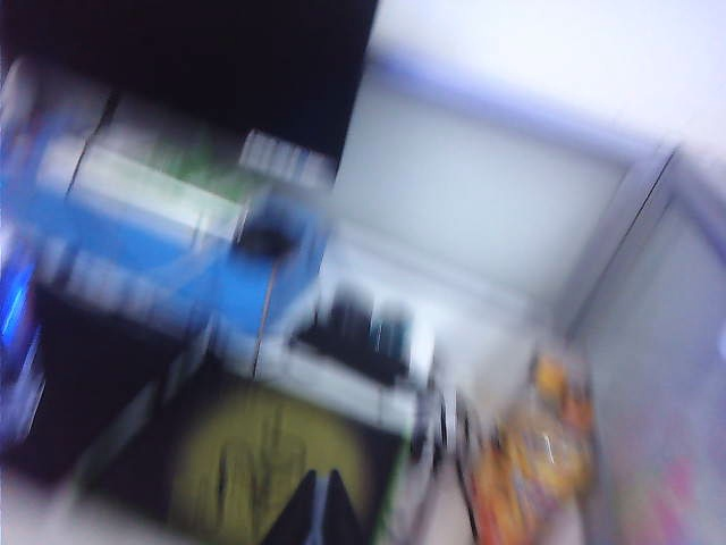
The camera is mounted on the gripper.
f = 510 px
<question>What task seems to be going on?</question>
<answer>No clear task; the camera seems to be moving.</answer>
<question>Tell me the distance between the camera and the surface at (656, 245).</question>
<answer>25.1 inches.</answer>
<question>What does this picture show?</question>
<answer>It is a blurry, tilted view of a cluttered desk or workspace with dark, blue and orange items next to pale panels.</answer>
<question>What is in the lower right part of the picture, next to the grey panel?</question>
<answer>It is a blurry, shiny orange and yellow item that looks like a package or bag.</answer>
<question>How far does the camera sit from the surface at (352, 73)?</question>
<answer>25.2 inches.</answer>
